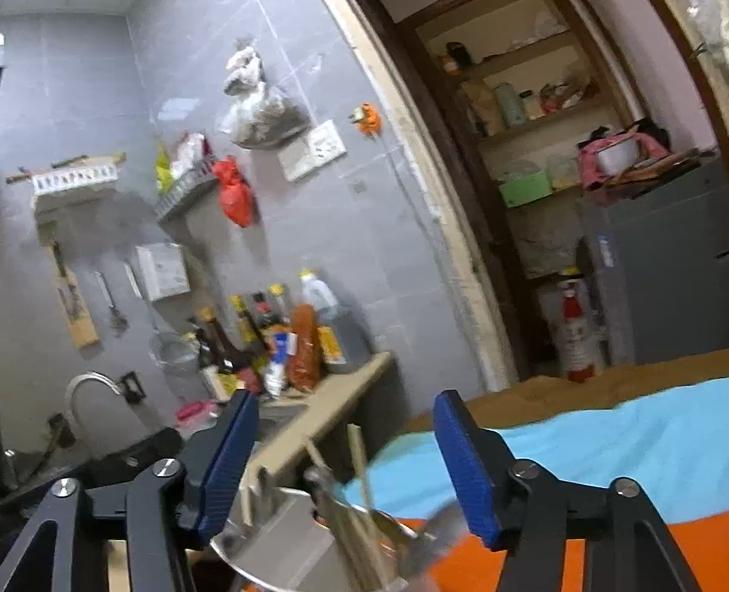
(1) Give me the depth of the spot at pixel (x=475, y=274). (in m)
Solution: 0.741 m.
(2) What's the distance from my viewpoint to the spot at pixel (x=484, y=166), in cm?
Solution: 173.4 cm.
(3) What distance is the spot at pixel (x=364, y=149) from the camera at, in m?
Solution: 0.744 m.
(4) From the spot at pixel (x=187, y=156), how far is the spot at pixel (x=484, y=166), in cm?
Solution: 142.5 cm.
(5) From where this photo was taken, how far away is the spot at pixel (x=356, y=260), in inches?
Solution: 33.0 in.
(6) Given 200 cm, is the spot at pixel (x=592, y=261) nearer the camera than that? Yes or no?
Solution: Yes.
